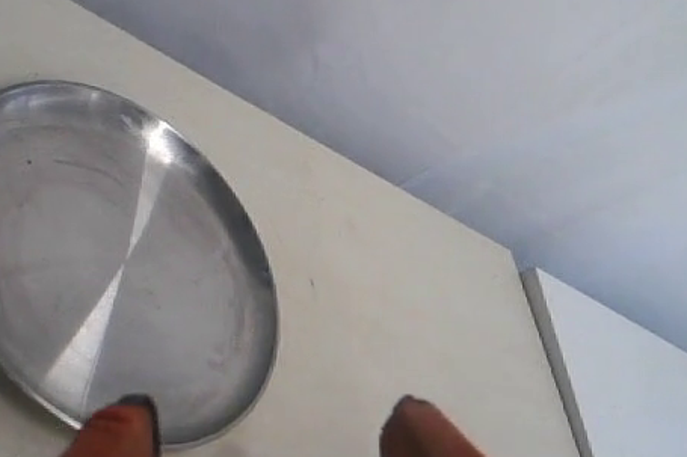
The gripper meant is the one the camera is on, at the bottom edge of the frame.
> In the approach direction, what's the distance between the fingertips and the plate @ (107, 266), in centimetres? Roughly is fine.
34 cm
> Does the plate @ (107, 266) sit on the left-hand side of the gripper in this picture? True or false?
true
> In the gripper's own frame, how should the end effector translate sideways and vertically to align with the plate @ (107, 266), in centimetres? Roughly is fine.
11 cm to the left; 10 cm down
